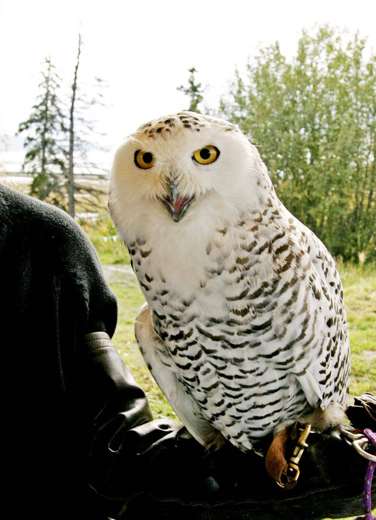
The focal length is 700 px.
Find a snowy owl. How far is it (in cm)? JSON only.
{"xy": [228, 285], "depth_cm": 77.5}
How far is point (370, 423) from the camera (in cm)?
81.0
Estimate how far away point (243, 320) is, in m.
0.789
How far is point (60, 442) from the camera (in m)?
0.942
